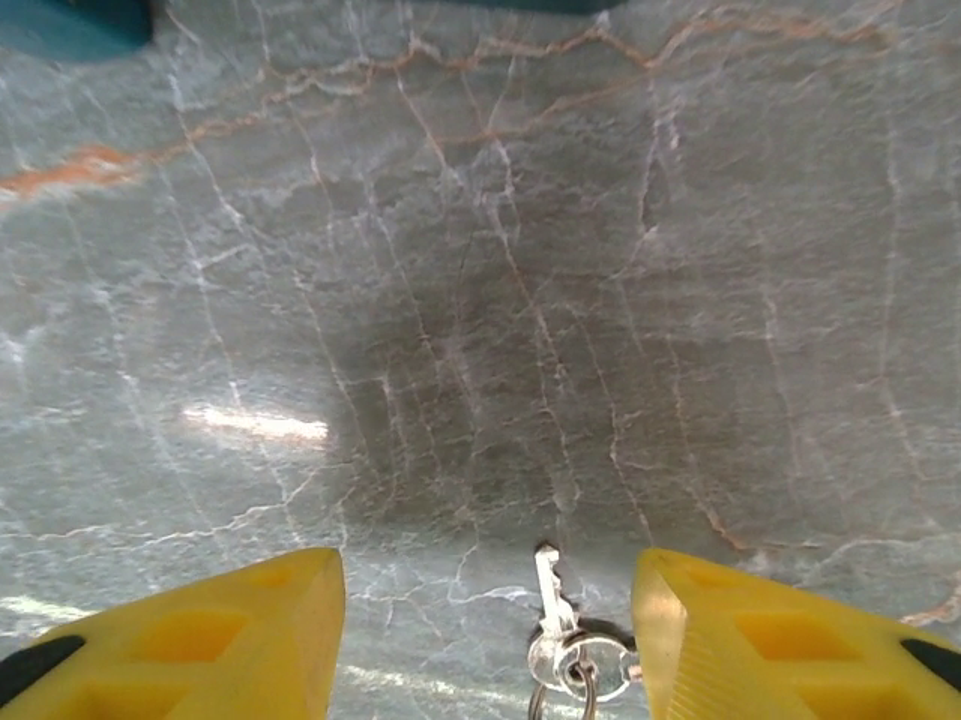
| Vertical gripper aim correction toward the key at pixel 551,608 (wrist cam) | down |
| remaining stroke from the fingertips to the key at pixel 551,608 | 0.7 centimetres |
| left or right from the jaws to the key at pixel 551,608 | right |
